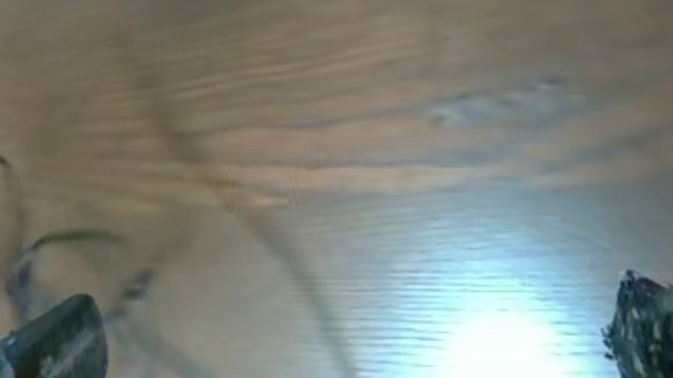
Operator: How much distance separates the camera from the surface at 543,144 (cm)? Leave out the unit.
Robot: 31.4
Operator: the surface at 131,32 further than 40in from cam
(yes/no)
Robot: No.
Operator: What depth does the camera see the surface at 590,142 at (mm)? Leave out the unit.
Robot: 303
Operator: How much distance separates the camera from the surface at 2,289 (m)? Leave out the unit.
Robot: 0.564
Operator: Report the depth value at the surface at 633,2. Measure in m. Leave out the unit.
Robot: 0.281
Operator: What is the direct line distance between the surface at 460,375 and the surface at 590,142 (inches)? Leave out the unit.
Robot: 6.1
